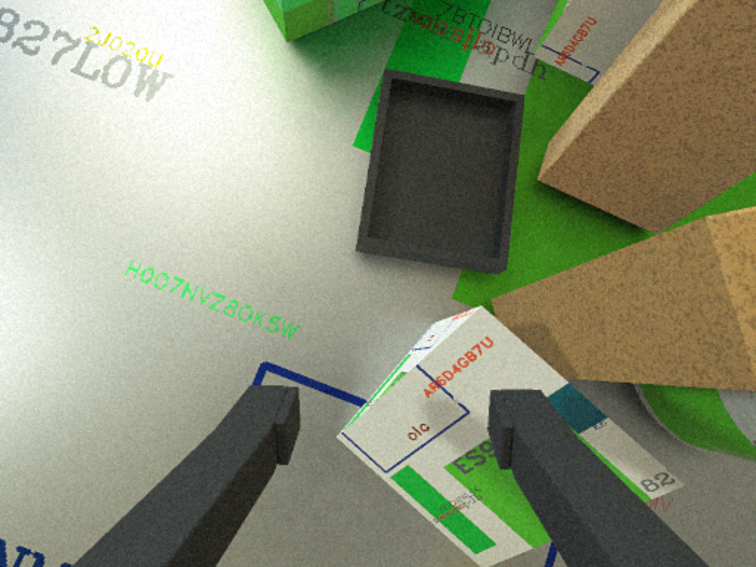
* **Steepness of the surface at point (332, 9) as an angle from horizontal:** 90°
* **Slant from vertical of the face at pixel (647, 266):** 0°
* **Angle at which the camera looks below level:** 80°
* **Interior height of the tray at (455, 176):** 0.8 cm
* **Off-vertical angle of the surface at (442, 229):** 90°
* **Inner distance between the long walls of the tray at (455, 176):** 4.9 cm
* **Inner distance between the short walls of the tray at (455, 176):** 6.3 cm
